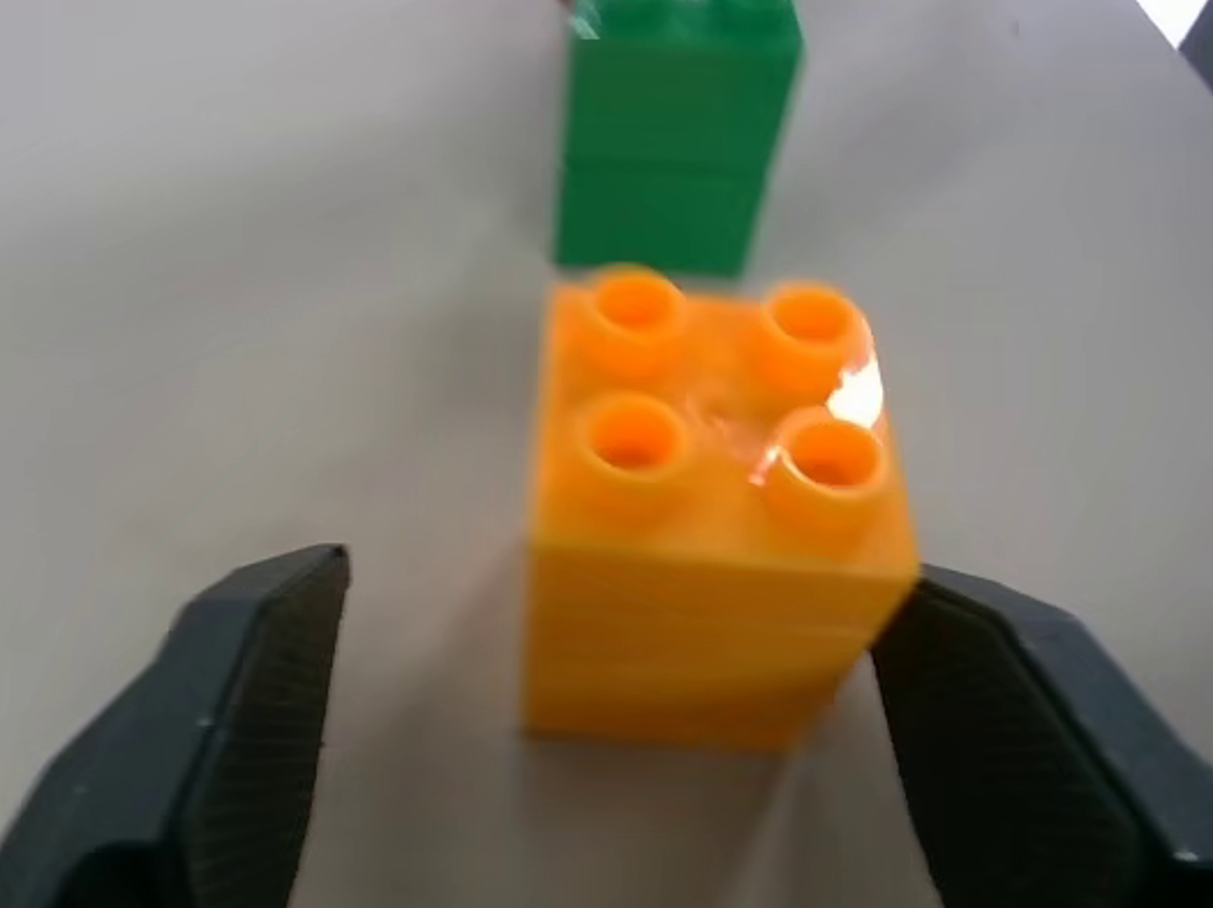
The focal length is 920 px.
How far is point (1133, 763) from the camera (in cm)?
6.1
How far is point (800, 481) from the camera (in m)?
0.07
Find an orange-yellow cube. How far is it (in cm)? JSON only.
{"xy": [710, 523], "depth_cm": 7.8}
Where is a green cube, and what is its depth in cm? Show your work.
Position in the image: (678, 112)
Opposite edges: (568, 58), (797, 70)
Apparent size = √((797 - 568)² + (70 - 58)²) = 229 px
Actual size ≈ 3.2 cm
Distance from the camera = focal length × actual size / apparent size = 920 × 3.2 / 229 = 12.9 cm
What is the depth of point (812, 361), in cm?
8.4
